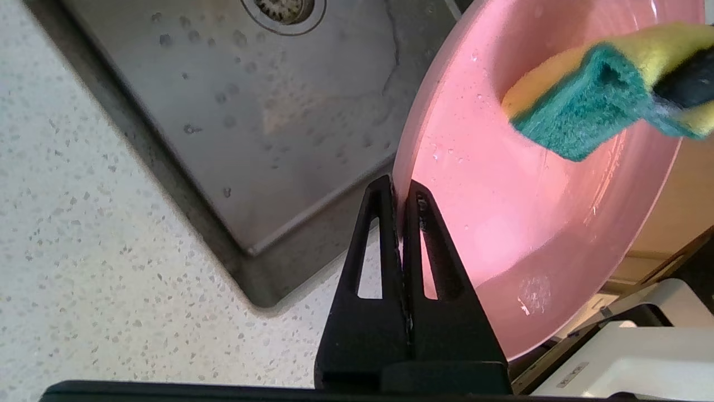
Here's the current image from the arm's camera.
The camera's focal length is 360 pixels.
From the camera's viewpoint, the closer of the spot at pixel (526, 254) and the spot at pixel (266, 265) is the spot at pixel (526, 254).
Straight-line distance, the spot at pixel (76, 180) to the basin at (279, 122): 27.6 cm.
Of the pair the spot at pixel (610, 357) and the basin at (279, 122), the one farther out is the basin at (279, 122).
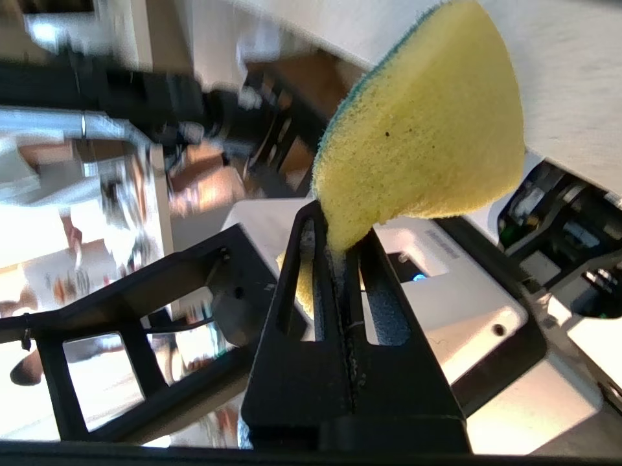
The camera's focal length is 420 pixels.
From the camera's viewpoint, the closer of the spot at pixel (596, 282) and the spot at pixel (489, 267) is the spot at pixel (489, 267).
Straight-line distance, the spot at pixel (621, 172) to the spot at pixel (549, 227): 75.5 cm.
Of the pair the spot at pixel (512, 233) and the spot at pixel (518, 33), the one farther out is the spot at pixel (512, 233).
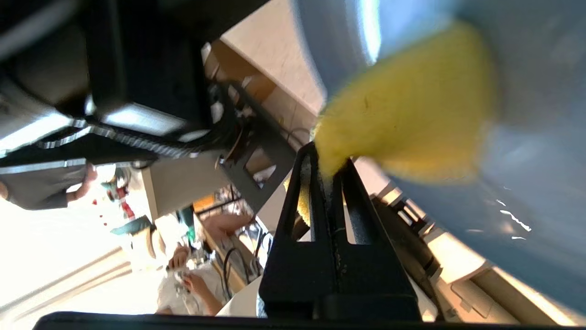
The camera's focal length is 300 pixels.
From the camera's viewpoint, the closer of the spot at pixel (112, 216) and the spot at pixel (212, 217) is the spot at pixel (112, 216).
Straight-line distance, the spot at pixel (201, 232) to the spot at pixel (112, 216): 57.1 cm.
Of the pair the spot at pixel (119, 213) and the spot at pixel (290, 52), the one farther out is the spot at pixel (119, 213).
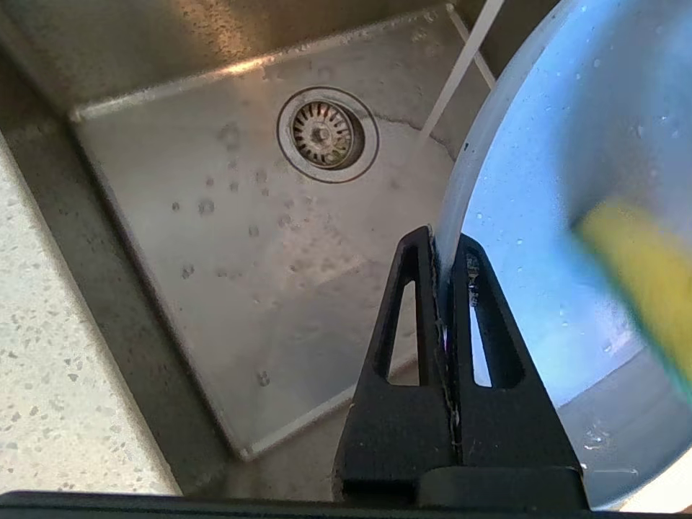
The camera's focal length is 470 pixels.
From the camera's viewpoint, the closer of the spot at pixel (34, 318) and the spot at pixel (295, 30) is the spot at pixel (34, 318).
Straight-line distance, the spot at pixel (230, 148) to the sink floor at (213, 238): 9.5 cm.
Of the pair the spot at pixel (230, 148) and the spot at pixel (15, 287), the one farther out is the spot at pixel (230, 148).
